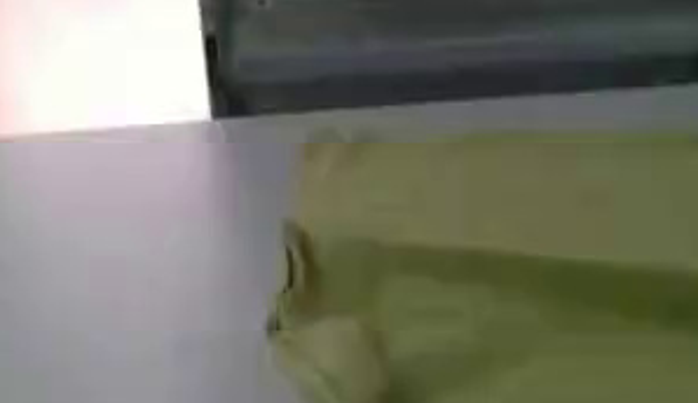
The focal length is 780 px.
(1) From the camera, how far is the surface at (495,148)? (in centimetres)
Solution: 45.9 centimetres
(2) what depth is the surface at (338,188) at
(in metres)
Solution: 0.409 metres
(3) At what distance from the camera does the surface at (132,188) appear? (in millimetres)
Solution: 426 millimetres
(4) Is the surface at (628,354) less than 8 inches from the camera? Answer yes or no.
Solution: no
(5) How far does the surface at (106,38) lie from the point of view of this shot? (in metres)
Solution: 1.622 metres
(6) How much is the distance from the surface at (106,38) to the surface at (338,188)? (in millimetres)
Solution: 1356 millimetres
